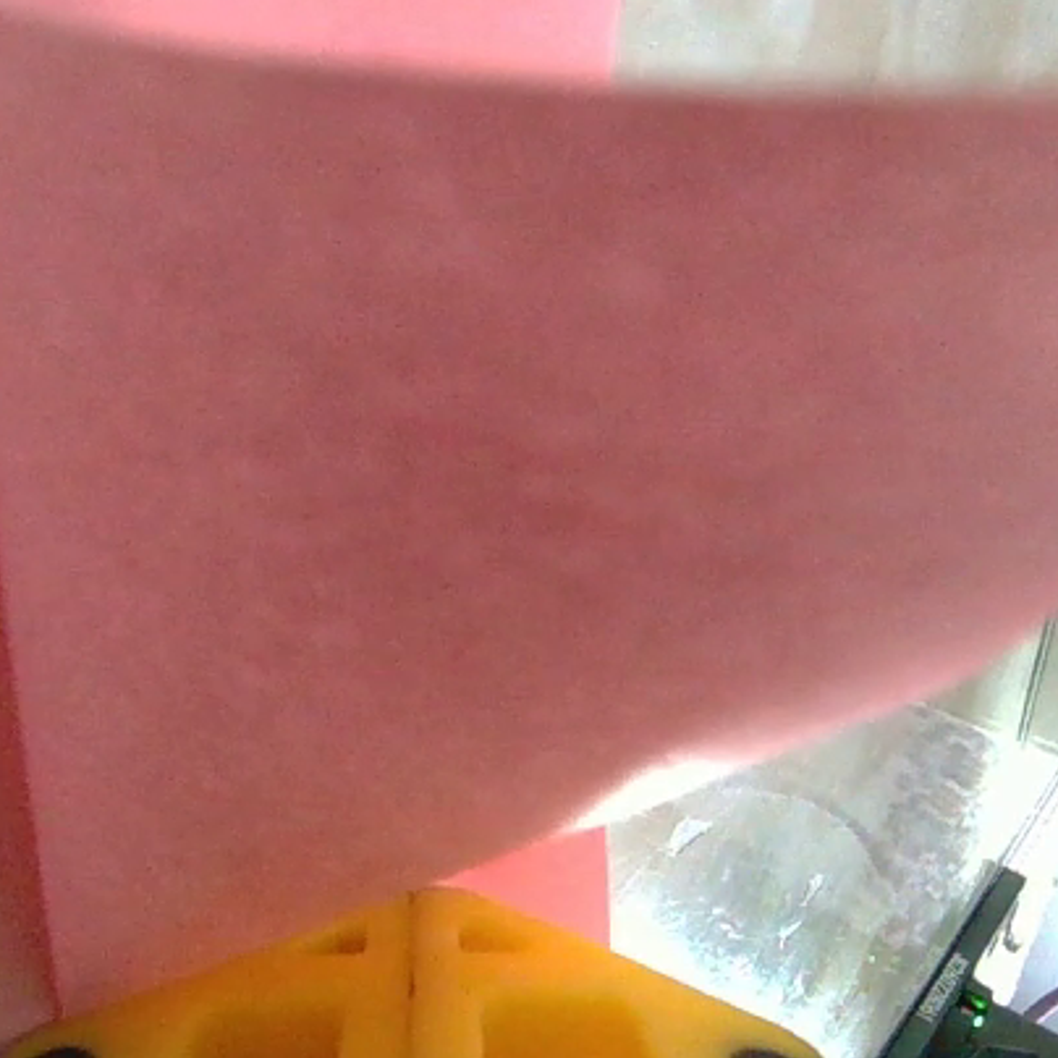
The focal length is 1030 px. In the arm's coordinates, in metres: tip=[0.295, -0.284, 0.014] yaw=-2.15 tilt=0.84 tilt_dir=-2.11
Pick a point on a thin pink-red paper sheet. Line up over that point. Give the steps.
Thin pink-red paper sheet: at (483, 436)
Going straight down, the gripper lands at: (396, 932)
Error right in the picture ≈ -0.003 m
Error up in the picture ≈ 0.050 m
Picture right, in the arm's axes = (cos(yaw), sin(yaw)) = (cos(-2.15), sin(-2.15)) = (-0.547, -0.837)
Picture up, in the arm's axes = (-sin(yaw), cos(yaw)) = (0.837, -0.547)
Move = error right * picture right + error up * picture up = -0.003 * (-0.547, -0.837) + 0.050 * (0.837, -0.547) = (0.043, -0.025) m
Goal = tip + move = (0.295, -0.284) + (0.043, -0.025) = (0.338, -0.309) m
Length of the move = sqrt(0.043^2 + (-0.025)^2) = 0.050 m
Lined up to begin with (within 0.02 m)? 0.050 >= 0.02, so no
